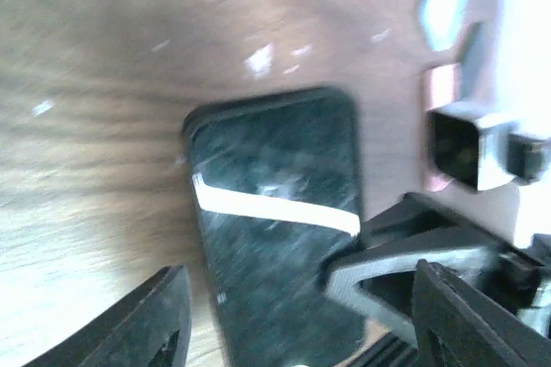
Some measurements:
Compared with the jaws, the phone at pixel x=274, y=157 is off to the left.
Projected onto the approach axis, the distance from the fingertips to the phone at pixel x=274, y=157 comes to seven centimetres.
